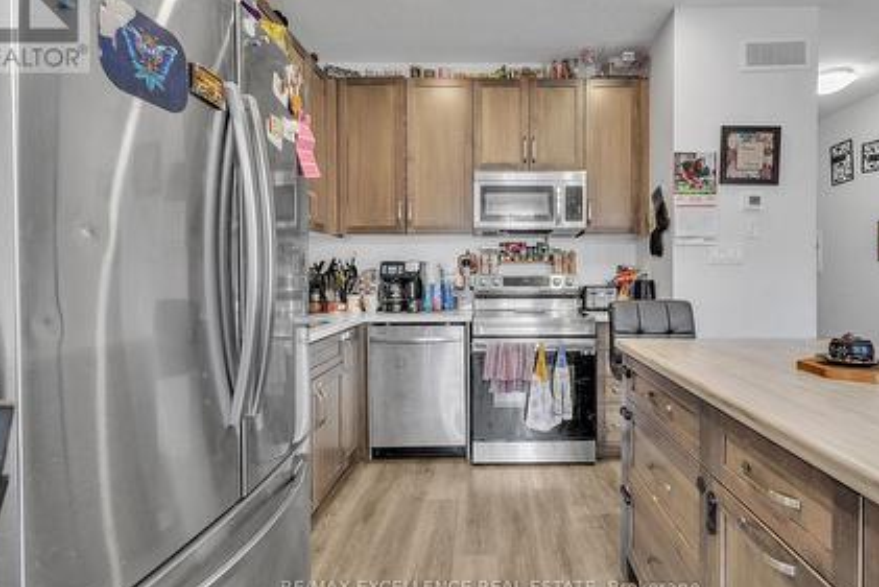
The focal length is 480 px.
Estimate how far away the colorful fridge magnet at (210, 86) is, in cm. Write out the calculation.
Edges: (189, 63), (224, 109)
Real size: about 10.9 cm
Size in pixels = sqrt((224 - 189)^2 + (109 - 63)^2) = 58 px
Depth = focal length * real size / size in pixels = 480 * 10.9 / 58 = 90.2 cm
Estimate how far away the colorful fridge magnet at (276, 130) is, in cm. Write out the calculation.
Edges: (275, 115), (275, 147)
Real size: about 8.1 cm
Size in pixels = 147 - 115 = 32 px
Depth = focal length * real size / size in pixels = 480 * 8.1 / 32 = 121.5 cm
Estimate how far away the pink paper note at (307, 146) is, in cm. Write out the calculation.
Edges: (300, 113), (313, 180)
Real size: about 20.4 cm
Size in pixels = sqrt((313 - 300)^2 + (180 - 113)^2) = 68 px
Depth = focal length * real size / size in pixels = 480 * 20.4 / 68 = 144.0 cm
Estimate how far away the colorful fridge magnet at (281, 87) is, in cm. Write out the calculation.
Edges: (276, 70), (289, 108)
Real size: about 10.6 cm
Size in pixels = sqrt((289 - 276)^2 + (108 - 70)^2) = 40 px
Depth = focal length * real size / size in pixels = 480 * 10.6 / 40 = 127.2 cm
